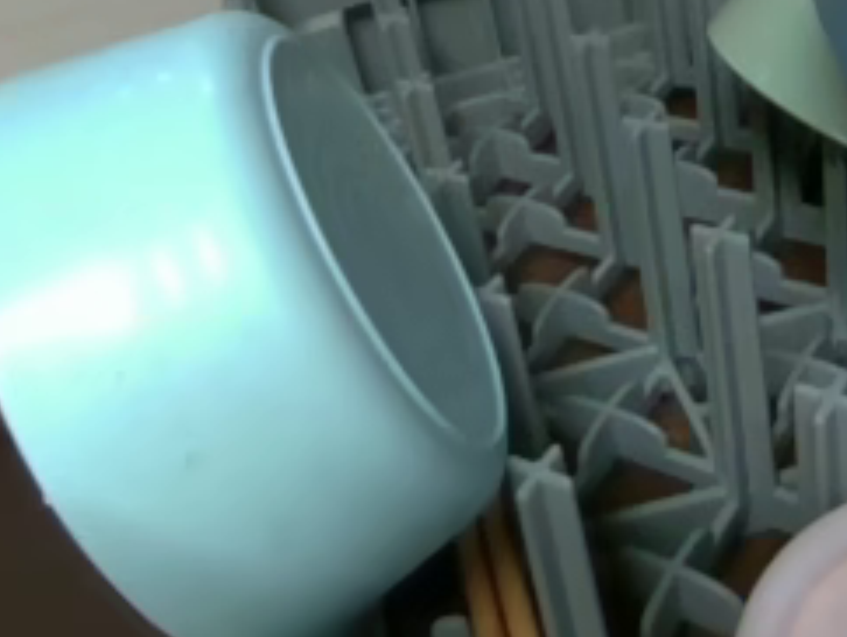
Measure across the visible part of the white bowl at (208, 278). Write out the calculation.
True size: about 9.9 cm
Edge pixels: (90, 59), (363, 603)
Size in pixels = sqrt((363 - 90)^2 + (603 - 59)^2) = 609 px
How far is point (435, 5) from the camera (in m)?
0.492
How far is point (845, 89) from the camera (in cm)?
27.6
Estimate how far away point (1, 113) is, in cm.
18.6
